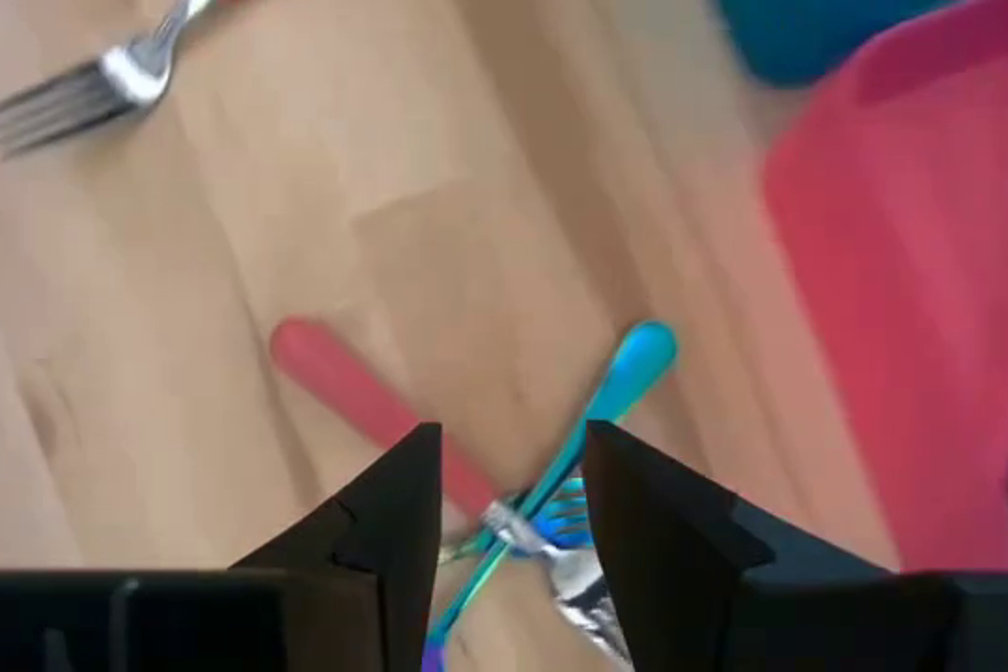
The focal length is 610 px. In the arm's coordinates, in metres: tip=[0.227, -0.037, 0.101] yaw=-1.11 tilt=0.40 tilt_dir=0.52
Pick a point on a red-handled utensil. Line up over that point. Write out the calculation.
Red-handled utensil: pixel (355, 392)
Going straight down, the gripper lands at: (498, 404)
Gap right in the image ≈ -0.050 m
Gap up in the image ≈ 0.003 m
Image right, in the arm's axes = (cos(yaw), sin(yaw)) = (cos(-1.11), sin(-1.11)) = (0.445, -0.896)
Image up, in the arm's axes = (-sin(yaw), cos(yaw)) = (0.896, 0.445)
Move = gap right × image right + gap up × image up = -0.050 × (0.445, -0.896) + 0.003 × (0.896, 0.445) = (-0.020, 0.046) m
Target = tip + move = (0.227, -0.037) + (-0.020, 0.046) = (0.207, 0.009) m
Length of the move = √((-0.020)² + 0.046²) = 0.050 m
Lined up before moving (within 0.02 m)? 0.050 ≥ 0.02, so no
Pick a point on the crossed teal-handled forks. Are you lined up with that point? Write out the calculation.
Crossed teal-handled forks: pixel (631, 370)
Going straight down, the gripper lands at: (498, 404)
Gap right in the image ≈ 0.047 m
Gap up in the image ≈ 0.012 m
Image right, in the arm's axes = (cos(yaw), sin(yaw)) = (cos(-1.11), sin(-1.11)) = (0.445, -0.896)
Image up, in the arm's axes = (-sin(yaw), cos(yaw)) = (0.896, 0.445)
Move = gap right × image right + gap up × image up = 0.047 × (0.445, -0.896) + 0.012 × (0.896, 0.445) = (0.032, -0.037) m
Target = tip + move = (0.227, -0.037) + (0.032, -0.037) = (0.259, -0.074) m
Length of the move = √(0.032² + (-0.037)²) = 0.049 m
Lined up (within 0.02 m)? 0.049 ≥ 0.02, so no
